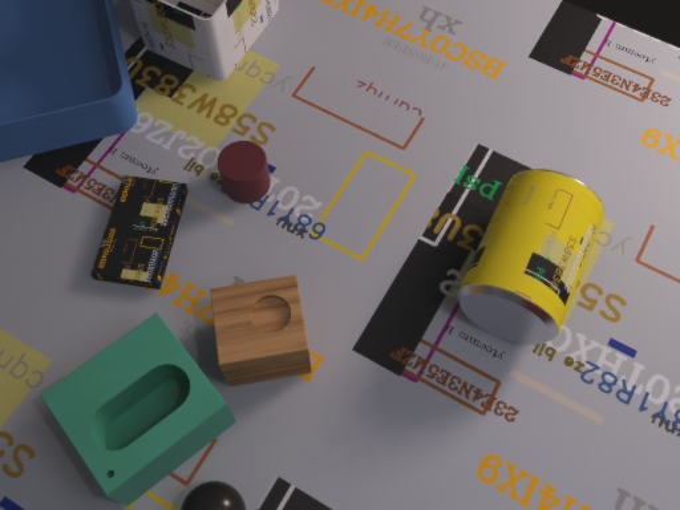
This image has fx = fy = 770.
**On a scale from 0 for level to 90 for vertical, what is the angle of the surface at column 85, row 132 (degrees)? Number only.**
90

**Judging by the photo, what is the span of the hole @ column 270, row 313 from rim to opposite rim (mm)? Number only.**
28

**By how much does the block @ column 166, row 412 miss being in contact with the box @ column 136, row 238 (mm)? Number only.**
40

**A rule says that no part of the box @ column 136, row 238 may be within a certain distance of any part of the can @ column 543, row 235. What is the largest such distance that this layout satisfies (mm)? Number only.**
223

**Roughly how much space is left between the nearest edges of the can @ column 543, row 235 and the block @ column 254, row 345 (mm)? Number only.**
111

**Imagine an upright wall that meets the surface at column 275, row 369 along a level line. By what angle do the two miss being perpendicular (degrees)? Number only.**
90

